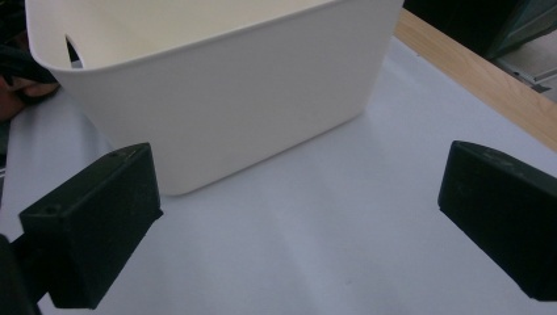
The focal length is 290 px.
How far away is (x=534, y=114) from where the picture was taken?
33.8 centimetres

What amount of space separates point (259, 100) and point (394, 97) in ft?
0.648

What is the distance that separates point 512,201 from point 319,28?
0.156 m

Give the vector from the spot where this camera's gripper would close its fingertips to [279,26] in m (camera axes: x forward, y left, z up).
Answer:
(0.058, 0.008, 0.085)

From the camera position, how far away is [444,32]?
130.2cm

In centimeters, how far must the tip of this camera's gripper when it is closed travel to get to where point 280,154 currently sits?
17.7

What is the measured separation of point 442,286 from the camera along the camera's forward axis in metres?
0.210

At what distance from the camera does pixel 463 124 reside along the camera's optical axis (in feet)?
1.010

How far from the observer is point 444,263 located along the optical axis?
22.1cm

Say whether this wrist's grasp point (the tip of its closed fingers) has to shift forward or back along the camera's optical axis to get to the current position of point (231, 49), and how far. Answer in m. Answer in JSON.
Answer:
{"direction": "forward", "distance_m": 0.053}

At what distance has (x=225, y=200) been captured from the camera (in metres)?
0.260

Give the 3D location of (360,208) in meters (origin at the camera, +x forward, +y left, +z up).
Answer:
(0.251, -0.073, -0.045)

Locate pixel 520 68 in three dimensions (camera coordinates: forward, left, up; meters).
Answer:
(1.459, -1.250, 0.455)

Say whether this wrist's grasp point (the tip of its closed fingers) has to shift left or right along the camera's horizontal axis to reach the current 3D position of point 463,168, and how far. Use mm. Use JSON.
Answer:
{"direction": "right", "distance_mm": 44}

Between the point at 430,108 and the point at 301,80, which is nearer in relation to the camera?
the point at 301,80

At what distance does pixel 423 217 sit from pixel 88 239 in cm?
24.9

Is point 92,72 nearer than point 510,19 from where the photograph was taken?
Yes

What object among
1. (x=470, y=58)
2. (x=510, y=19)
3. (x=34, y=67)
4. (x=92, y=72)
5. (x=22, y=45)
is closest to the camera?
(x=92, y=72)

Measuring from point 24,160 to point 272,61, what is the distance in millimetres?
291

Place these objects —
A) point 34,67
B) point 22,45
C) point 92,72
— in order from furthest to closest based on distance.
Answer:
point 22,45, point 34,67, point 92,72

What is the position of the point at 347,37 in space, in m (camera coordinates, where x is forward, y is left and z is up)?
(0.208, -0.051, 0.088)

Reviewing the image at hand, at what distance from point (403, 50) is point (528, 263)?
38.7 centimetres

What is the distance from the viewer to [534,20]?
1398mm

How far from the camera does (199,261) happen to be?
0.743 feet

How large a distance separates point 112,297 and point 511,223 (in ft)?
0.811

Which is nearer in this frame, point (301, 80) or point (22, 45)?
point (301, 80)

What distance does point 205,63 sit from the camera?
164mm
